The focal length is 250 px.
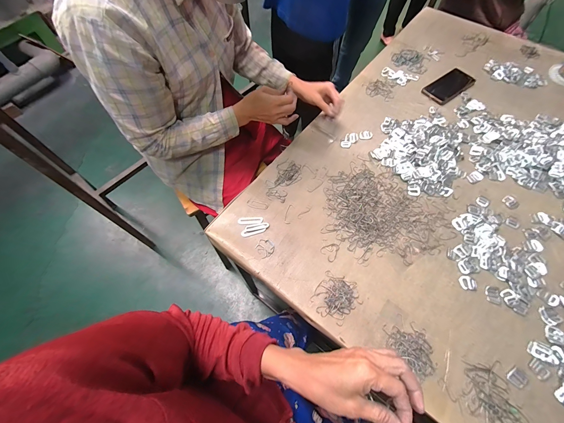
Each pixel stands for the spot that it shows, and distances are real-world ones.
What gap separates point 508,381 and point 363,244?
1.077 ft

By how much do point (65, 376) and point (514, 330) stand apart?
2.183 feet

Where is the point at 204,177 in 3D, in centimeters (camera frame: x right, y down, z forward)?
(-21.7, -9.4, 70.5)

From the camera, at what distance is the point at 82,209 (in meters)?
1.510

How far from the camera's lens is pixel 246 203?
59.6cm

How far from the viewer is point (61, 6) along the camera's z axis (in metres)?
0.373

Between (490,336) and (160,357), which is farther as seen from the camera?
(490,336)

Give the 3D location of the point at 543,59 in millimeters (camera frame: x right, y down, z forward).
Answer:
(890, -520, 861)

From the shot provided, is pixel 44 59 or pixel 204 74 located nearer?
pixel 204 74

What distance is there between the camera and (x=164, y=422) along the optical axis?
160 millimetres

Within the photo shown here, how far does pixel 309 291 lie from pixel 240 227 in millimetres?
203

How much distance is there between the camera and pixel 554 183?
62.1 cm

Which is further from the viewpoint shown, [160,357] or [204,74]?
[204,74]

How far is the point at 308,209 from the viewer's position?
1.944ft

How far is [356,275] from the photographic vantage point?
1.707 ft

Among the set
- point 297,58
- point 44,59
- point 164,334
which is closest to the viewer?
point 164,334

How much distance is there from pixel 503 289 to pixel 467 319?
10.7 cm

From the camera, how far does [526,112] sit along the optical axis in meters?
0.744

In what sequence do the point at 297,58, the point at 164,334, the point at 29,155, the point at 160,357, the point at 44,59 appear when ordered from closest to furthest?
the point at 160,357, the point at 164,334, the point at 29,155, the point at 297,58, the point at 44,59

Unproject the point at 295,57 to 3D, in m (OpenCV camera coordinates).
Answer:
(0.057, -0.655, 1.073)

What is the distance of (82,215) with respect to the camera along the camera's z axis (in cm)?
151.3

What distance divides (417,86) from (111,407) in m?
0.977

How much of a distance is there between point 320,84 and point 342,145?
0.539ft
